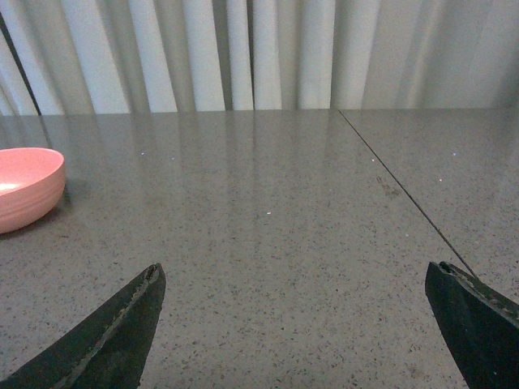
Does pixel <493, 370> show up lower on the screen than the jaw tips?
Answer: yes
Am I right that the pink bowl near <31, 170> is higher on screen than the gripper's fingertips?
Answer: yes
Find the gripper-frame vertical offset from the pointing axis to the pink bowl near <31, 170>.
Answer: 93 millimeters down
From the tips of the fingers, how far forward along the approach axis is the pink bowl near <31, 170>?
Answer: roughly 272 millimeters
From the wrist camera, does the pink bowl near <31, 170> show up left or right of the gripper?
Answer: left
